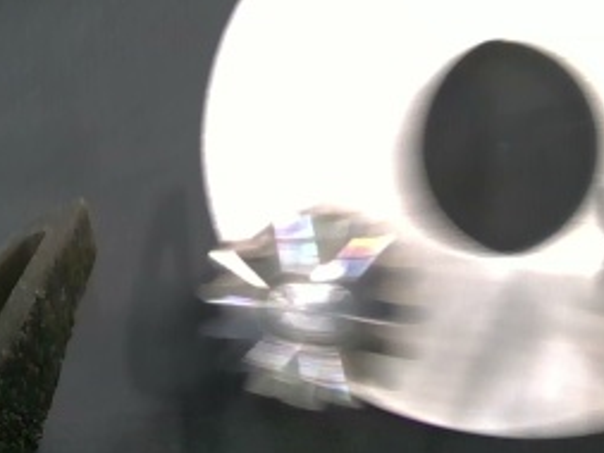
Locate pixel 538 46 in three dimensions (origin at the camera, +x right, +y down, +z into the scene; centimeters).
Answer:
(5.3, -4.0, 17.4)

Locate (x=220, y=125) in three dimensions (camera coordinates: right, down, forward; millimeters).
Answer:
(-18, -23, 177)

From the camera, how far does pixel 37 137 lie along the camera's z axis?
0.640 feet

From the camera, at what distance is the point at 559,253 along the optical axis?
175mm

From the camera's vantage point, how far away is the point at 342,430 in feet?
0.643

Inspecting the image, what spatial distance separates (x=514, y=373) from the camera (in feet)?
0.591

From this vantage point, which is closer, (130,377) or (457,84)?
(457,84)

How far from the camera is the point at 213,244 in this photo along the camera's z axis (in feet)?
0.633

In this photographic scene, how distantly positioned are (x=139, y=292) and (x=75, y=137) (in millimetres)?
42

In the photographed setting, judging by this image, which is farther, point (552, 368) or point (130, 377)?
point (130, 377)

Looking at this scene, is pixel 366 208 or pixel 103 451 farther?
pixel 103 451

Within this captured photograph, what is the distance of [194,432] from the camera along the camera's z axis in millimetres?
201

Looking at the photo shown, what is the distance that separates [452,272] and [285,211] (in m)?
0.041

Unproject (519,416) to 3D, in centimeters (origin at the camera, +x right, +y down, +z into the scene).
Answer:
(5.2, 4.5, 18.2)

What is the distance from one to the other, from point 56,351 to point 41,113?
99 millimetres

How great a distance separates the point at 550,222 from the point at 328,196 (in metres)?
0.052

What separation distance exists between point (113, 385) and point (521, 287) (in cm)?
10.6

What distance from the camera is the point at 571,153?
17.7 cm

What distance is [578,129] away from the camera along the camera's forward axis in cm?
17.7

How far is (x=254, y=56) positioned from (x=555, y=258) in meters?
0.082

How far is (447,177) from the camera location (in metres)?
0.182
